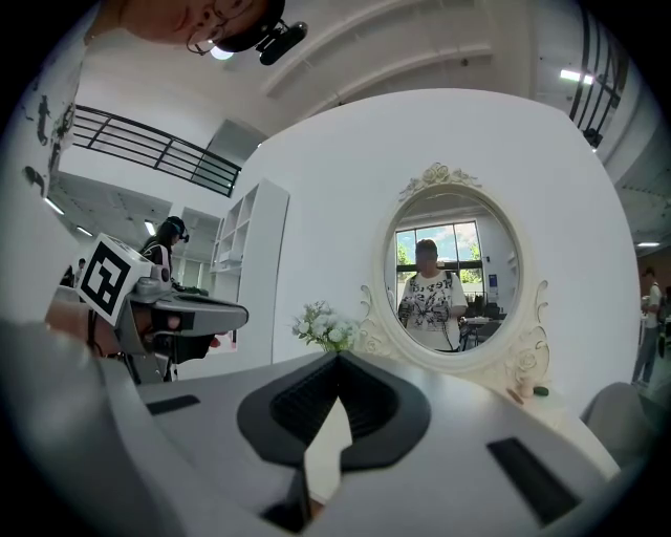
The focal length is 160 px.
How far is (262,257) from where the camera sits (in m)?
0.979

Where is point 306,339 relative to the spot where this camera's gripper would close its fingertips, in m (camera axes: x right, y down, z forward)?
(-0.112, 0.203, 0.457)

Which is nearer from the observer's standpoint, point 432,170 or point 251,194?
point 432,170

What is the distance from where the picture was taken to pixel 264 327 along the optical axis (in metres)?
0.953

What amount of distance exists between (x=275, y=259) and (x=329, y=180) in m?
0.629

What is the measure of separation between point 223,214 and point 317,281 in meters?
2.943

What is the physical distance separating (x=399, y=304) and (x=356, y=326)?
0.179 metres

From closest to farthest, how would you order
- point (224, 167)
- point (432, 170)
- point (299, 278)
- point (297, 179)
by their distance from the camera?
1. point (432, 170)
2. point (299, 278)
3. point (297, 179)
4. point (224, 167)

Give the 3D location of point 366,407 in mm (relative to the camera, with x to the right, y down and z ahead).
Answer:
(16, 78, 73)

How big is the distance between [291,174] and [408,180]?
1057 millimetres

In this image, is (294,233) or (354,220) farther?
(294,233)

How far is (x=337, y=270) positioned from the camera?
2.356 ft

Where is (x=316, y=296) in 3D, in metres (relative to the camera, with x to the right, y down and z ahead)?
(-0.110, 0.125, 0.777)

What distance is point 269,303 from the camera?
0.999m

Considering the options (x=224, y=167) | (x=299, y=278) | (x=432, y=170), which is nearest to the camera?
(x=432, y=170)

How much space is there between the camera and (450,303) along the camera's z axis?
1.464ft

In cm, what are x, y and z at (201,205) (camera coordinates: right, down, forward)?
(-244.8, -118.7, 220.5)

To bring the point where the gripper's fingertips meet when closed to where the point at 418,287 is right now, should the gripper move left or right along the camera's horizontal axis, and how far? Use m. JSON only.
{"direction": "right", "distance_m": 0.287}

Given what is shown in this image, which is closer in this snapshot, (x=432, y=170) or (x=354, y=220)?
(x=432, y=170)

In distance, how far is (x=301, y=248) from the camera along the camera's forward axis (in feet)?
3.021

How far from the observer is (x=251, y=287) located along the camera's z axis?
0.903m

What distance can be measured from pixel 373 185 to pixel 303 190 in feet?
1.894

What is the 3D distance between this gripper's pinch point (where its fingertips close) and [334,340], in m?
0.452

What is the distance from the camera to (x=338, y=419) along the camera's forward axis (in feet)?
1.202

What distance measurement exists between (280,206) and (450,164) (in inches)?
42.43

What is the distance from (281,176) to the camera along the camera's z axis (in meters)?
1.353

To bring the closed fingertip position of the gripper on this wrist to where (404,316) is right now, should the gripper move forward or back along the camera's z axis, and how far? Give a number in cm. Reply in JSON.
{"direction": "forward", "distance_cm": 41.1}
